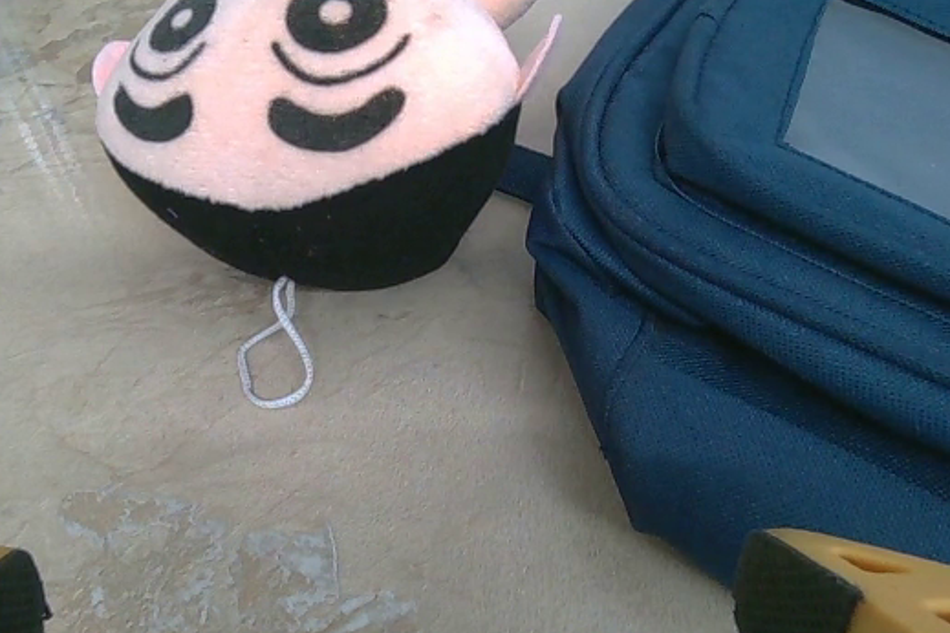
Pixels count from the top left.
<question>In the image from the wrist camera, what shift lines the gripper up on the plush toy at (319, 94)?</question>
<answer>Left: 14 millimetres; up: 44 millimetres.</answer>
<question>Give the along-axis distance from the fingertip plane to the plush toy at (319, 94).</question>
<answer>99 millimetres.</answer>
